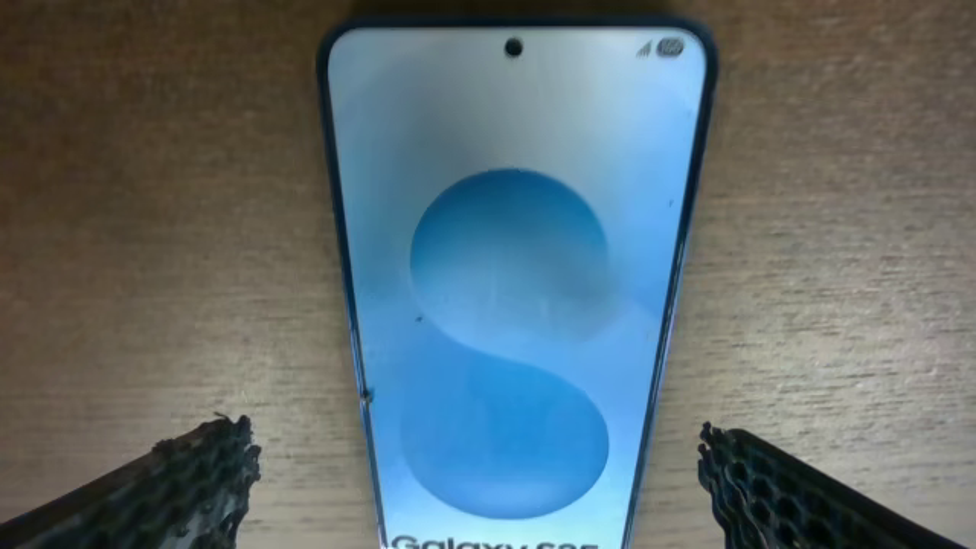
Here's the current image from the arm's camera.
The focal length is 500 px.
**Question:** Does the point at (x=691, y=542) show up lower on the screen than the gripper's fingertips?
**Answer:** yes

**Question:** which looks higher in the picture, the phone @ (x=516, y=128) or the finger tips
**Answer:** the phone @ (x=516, y=128)

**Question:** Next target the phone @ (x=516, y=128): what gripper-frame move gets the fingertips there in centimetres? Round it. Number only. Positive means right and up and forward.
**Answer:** [1, 5, 3]

